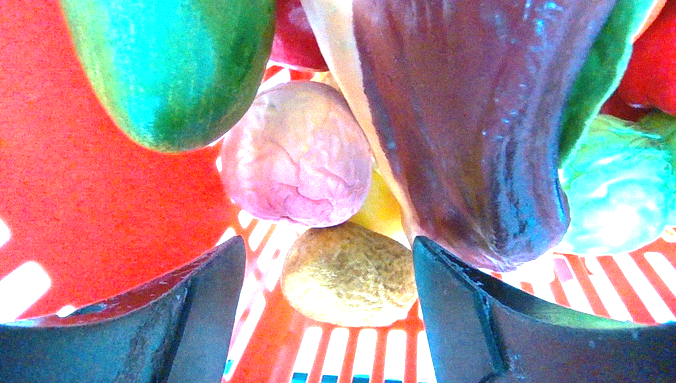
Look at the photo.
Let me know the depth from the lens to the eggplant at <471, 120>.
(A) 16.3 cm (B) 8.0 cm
B
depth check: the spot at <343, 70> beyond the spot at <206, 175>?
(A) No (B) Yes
A
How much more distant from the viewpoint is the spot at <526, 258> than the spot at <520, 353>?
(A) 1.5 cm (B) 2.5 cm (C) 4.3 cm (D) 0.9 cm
C
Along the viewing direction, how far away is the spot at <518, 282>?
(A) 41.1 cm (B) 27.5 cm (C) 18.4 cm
C
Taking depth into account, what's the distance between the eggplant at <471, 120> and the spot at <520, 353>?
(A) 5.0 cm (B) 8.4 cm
A
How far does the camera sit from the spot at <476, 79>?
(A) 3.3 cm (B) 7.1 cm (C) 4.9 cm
B
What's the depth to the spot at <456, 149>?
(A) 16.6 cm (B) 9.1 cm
B
